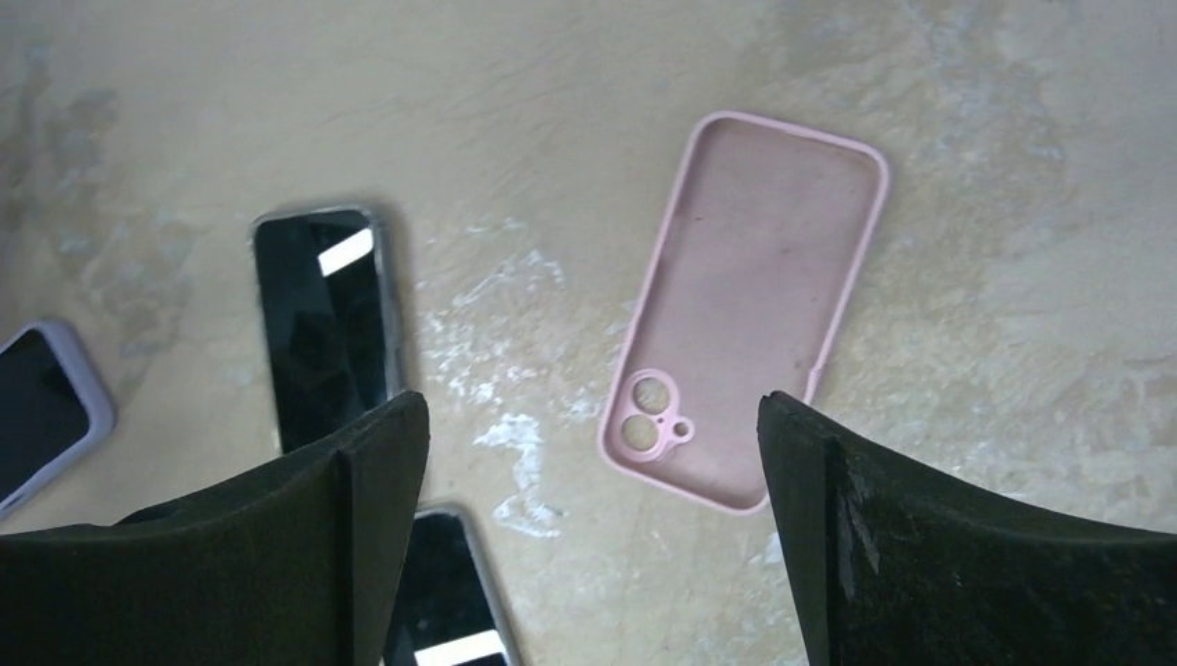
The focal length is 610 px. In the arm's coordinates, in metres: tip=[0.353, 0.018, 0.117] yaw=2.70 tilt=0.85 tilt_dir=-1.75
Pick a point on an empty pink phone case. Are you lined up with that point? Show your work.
Empty pink phone case: pixel (757, 292)
Spot straight below the gripper: (669, 358)
Gap right in the picture ~ 0.036 m
Gap up in the picture ~ 0.028 m
Picture right, in the arm's axes = (cos(yaw), sin(yaw)) = (cos(2.70), sin(2.70)) = (-0.904, 0.427)
Picture up, in the arm's axes = (-sin(yaw), cos(yaw)) = (-0.427, -0.904)
Move = gap right * picture right + gap up * picture up = 0.036 * (-0.904, 0.427) + 0.028 * (-0.427, -0.904) = (-0.044, -0.010) m
New position = tip + move = (0.353, 0.018) + (-0.044, -0.010) = (0.309, 0.008) m
Distance to move = sqrt((-0.044)**2 + (-0.010)**2) = 0.045 m
Lined up (within 0.02 m)? 0.045 >= 0.02, so no
